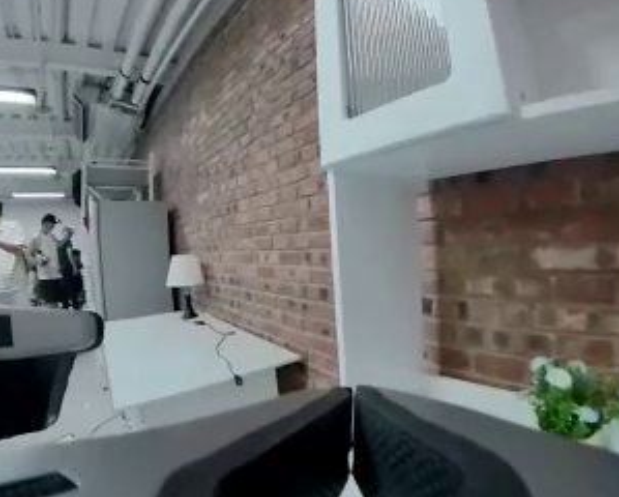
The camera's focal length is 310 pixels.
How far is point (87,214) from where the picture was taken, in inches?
Roughly 86.3 in
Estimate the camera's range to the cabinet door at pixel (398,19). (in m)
Roughly 0.358 m
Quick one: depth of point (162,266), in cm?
Roughly 223.6 cm
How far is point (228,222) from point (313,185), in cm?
Roughly 68.2 cm
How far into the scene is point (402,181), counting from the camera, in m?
Roughly 0.607 m
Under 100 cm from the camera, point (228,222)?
No
